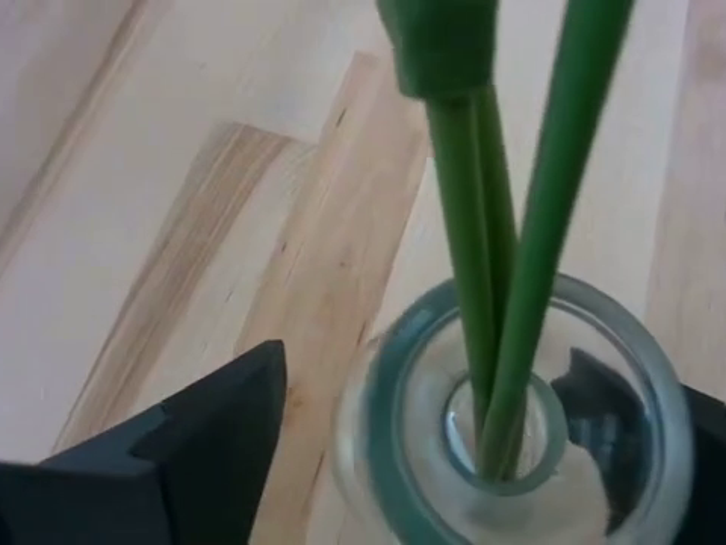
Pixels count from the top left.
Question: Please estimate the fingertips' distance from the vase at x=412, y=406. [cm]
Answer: 3.5

